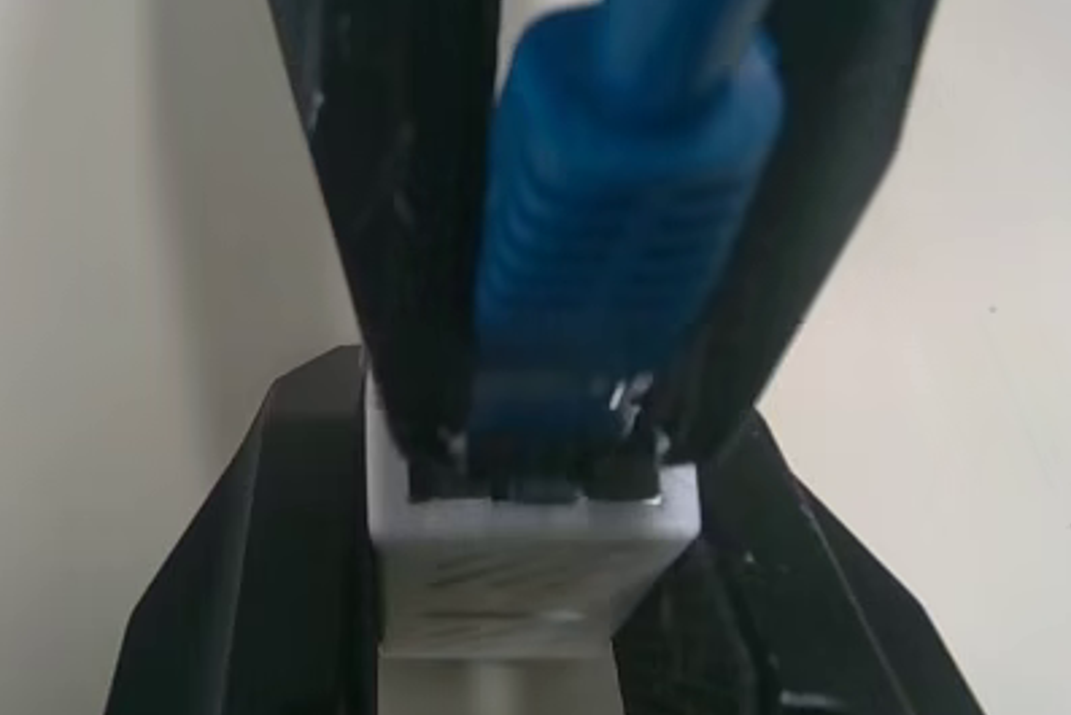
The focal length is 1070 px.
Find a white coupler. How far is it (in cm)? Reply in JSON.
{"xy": [530, 559], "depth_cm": 6.9}
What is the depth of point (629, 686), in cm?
7.7
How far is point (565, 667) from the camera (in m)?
0.090
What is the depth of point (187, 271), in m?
0.108
